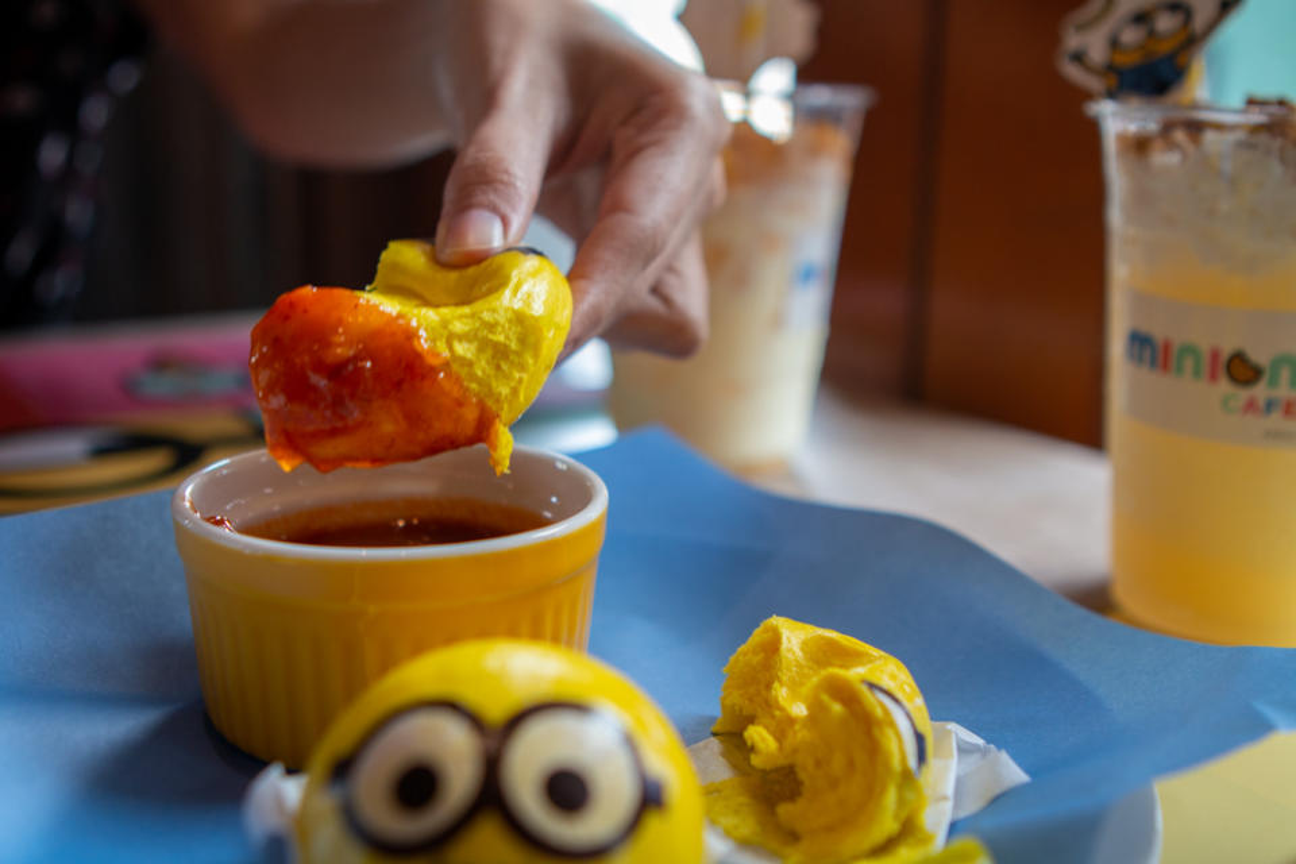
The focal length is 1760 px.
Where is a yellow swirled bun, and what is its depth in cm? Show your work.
Position in the image: (408, 359)
Edges: (259, 402), (570, 311)
Size in the image = √((570 - 259)² + (402 - 311)²) = 324 px
Actual size ≈ 6.1 cm
Distance from the camera = focal length × actual size / size in the image = 1760 × 6.1 / 324 = 33.1 cm
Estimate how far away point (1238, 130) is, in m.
0.383
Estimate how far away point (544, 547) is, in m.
0.344
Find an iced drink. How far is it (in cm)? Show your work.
Position in the image: (760, 288)
Edges: (704, 452), (828, 85)
Size in the image = √((828 - 704)² + (452 - 85)²) = 387 px
Actual size ≈ 11.9 cm
Distance from the camera = focal length × actual size / size in the image = 1760 × 11.9 / 387 = 54.1 cm
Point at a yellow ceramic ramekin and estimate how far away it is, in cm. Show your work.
Position in the image: (370, 597)
Edges: (196, 629), (605, 520)
Size in the image = √((605 - 196)² + (629 - 520)²) = 423 px
Actual size ≈ 8.2 cm
Distance from the camera = focal length × actual size / size in the image = 1760 × 8.2 / 423 = 34.1 cm
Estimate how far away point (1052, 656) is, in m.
0.366
